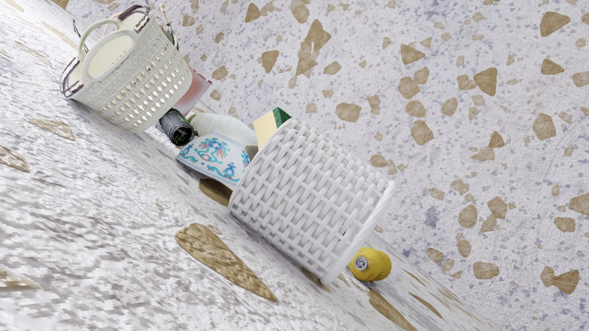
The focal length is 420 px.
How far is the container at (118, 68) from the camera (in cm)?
69.4
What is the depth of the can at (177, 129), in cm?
90.6
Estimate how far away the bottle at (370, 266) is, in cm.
90.5
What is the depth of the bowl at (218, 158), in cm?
77.3
